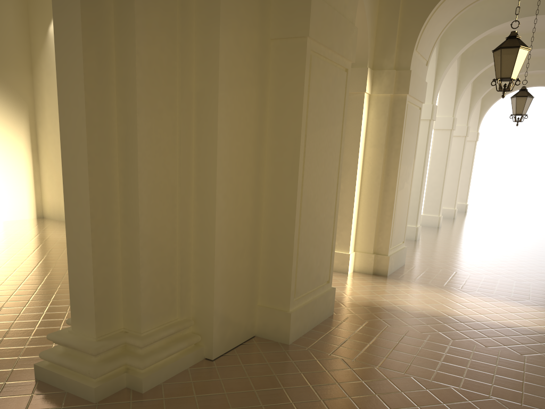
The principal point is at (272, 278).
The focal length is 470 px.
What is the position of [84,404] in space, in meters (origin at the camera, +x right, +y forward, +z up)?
(-1.73, 4.30, -1.16)

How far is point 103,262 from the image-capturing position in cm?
446

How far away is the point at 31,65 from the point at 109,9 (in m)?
12.0

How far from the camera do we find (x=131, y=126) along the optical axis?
4.24 metres

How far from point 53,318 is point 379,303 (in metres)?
5.02

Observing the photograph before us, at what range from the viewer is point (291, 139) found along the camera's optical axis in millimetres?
5398

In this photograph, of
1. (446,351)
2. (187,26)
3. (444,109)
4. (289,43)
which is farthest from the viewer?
(444,109)

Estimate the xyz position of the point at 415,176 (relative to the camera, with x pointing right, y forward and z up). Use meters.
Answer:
(4.32, 14.10, 3.10)

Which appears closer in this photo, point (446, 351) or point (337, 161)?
point (446, 351)

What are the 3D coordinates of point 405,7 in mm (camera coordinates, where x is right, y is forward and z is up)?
(2456, 8619, 5022)

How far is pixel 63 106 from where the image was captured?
4125 millimetres

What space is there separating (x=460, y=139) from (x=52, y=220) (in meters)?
16.6

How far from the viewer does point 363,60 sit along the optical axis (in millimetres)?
8770

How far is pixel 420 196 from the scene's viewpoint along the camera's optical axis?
14.2m

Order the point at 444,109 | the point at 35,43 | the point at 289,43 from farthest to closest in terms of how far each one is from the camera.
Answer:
1. the point at 444,109
2. the point at 35,43
3. the point at 289,43

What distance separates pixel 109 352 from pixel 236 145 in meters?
2.53

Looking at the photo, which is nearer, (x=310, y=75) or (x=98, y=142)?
(x=98, y=142)

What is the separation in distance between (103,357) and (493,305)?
6533 millimetres

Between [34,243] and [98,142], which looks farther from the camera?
[34,243]

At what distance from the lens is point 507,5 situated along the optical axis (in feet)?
39.9

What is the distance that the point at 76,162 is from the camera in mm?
4185

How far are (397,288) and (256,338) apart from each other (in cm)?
382

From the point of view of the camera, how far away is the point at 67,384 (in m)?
4.47
